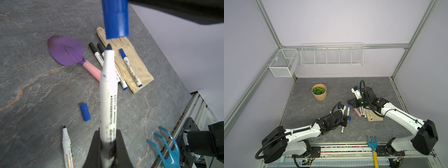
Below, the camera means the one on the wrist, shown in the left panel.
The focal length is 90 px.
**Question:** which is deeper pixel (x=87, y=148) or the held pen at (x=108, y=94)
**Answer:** pixel (x=87, y=148)

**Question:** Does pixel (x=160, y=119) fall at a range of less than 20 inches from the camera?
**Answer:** yes

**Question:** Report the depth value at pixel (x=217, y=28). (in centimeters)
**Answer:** 41.0 centimeters

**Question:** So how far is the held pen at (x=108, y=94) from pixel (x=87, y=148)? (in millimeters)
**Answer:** 170 millimeters

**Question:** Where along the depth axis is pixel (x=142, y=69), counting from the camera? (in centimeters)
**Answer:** 36.3 centimeters

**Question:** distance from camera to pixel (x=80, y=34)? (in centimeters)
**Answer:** 28.3 centimeters

